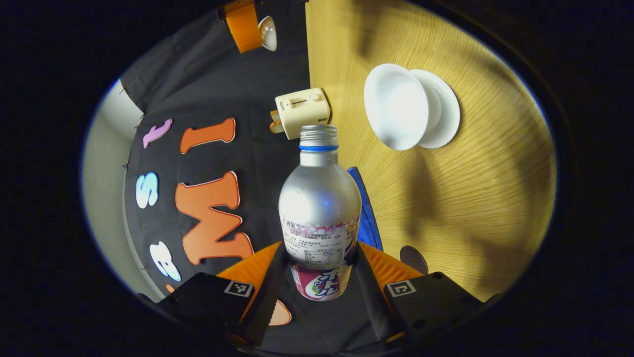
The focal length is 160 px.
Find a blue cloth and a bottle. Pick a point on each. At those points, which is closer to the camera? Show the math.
Blue cloth: at (368, 236), depth: about 35.1 cm
Bottle: at (320, 196), depth: about 9.1 cm
Depths: 9.1 < 35.1
Closer to the camera: bottle
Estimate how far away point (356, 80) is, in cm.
23.0
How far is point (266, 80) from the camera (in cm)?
49.6
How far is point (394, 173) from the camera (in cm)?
23.2
